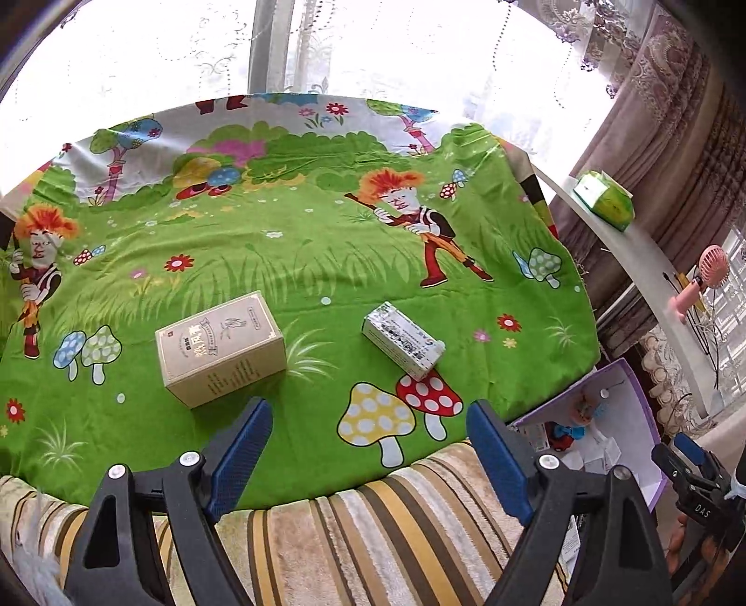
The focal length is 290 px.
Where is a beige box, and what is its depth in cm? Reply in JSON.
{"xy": [229, 346], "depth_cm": 18.8}
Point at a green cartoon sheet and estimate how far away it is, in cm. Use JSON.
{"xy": [338, 207], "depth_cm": 40.2}
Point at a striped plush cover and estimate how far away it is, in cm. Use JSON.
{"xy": [425, 535], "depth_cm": 12.7}
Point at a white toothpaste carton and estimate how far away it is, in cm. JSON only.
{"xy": [387, 327], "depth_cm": 25.6}
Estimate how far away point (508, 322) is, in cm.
31.9
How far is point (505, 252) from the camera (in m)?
0.362
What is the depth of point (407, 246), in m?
0.372
